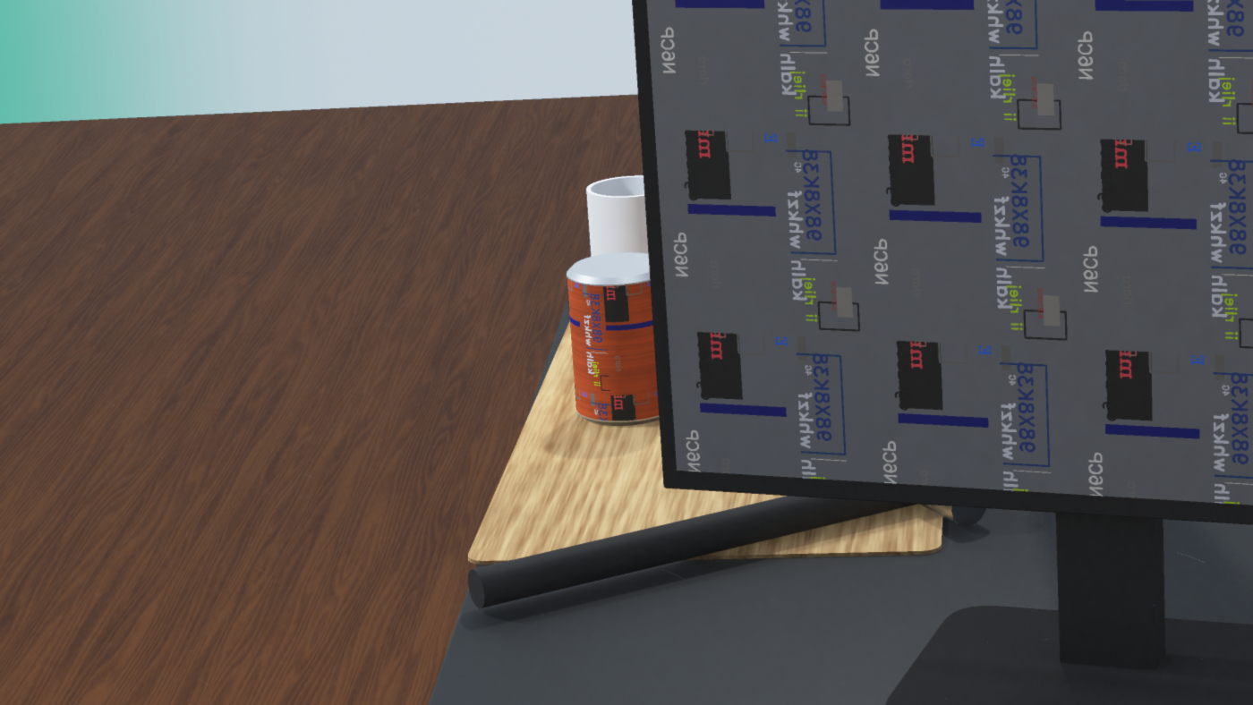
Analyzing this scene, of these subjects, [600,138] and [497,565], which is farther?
[600,138]

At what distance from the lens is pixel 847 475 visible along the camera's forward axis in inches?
73.11

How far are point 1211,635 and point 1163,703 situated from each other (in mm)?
102

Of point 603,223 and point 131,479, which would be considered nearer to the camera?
point 603,223

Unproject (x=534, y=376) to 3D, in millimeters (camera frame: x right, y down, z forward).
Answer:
(-142, 37, 5080)

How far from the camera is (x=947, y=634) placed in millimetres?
1906

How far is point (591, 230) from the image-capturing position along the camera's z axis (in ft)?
8.613

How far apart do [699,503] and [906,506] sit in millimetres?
139

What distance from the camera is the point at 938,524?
2105 millimetres

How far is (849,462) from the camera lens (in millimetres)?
1854

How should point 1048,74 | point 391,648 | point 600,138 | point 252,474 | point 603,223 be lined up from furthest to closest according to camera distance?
1. point 600,138
2. point 252,474
3. point 391,648
4. point 603,223
5. point 1048,74

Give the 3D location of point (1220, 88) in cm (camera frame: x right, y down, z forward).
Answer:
(31.0, -13.8, 171.5)

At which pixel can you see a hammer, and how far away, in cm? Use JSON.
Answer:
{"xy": [676, 544], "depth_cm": 205.5}

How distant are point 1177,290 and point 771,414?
247mm

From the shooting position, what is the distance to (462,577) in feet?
13.965

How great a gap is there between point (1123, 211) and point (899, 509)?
0.432m

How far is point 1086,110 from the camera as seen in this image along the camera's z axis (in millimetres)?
1744

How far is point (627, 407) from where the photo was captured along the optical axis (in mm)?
2333
